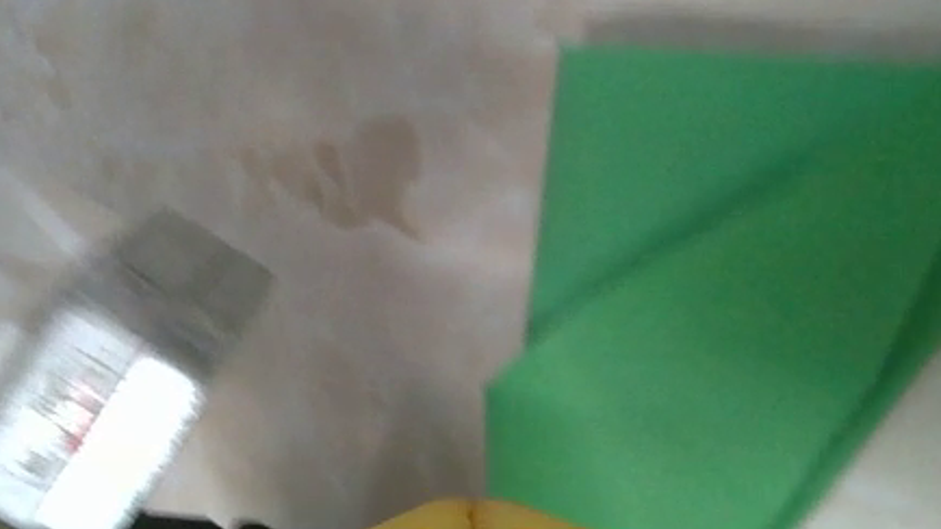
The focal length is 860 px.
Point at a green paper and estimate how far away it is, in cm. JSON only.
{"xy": [746, 289], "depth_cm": 13.3}
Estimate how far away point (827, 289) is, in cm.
12.5
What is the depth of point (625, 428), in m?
0.144
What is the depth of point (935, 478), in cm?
11.6
